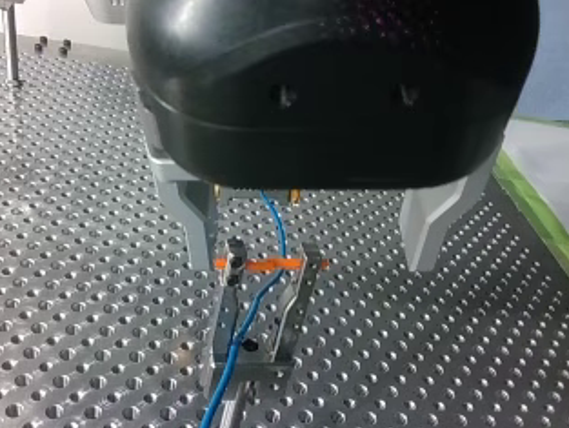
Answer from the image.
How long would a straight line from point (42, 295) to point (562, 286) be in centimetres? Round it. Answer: The direct distance between point (42, 295) and point (562, 286) works out to 43 cm.
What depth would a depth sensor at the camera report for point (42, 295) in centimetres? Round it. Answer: The depth at point (42, 295) is 36 cm.
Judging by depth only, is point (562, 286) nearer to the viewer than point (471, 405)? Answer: no
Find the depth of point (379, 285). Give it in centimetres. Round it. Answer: The camera sees point (379, 285) at a depth of 44 cm.
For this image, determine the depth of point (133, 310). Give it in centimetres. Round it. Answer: Seen from the camera, point (133, 310) lies at a depth of 36 cm.
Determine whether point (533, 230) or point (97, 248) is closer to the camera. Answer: Of point (533, 230) and point (97, 248), the camera is closer to point (97, 248).
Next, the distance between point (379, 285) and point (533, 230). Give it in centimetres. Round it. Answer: In the real scene, point (379, 285) and point (533, 230) are separated by 22 cm, point to point.
